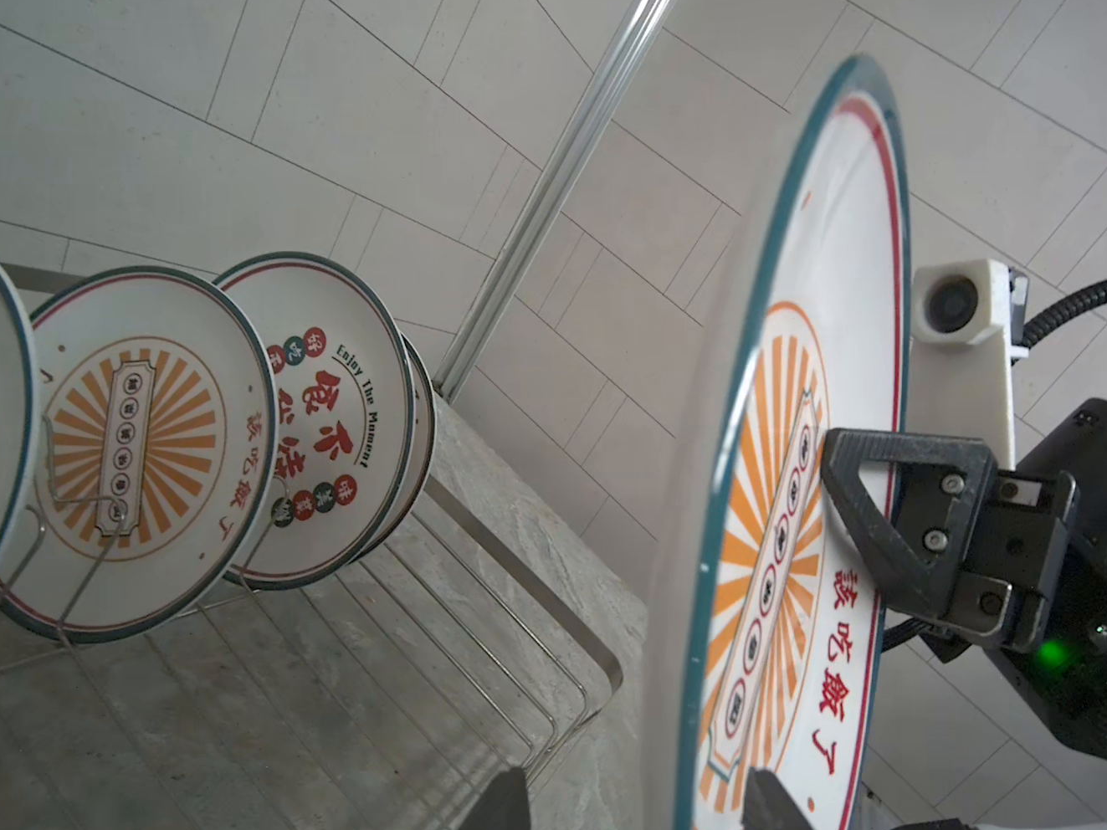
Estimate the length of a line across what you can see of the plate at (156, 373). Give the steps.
Actual span ≈ 17.8 cm
Edge pixels: (125, 636), (165, 268)
Span in the image = √((165 − 125)² + (636 − 268)²) = 370 px
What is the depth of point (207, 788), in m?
0.286
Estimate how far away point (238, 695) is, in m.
0.331
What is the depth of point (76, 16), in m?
0.379
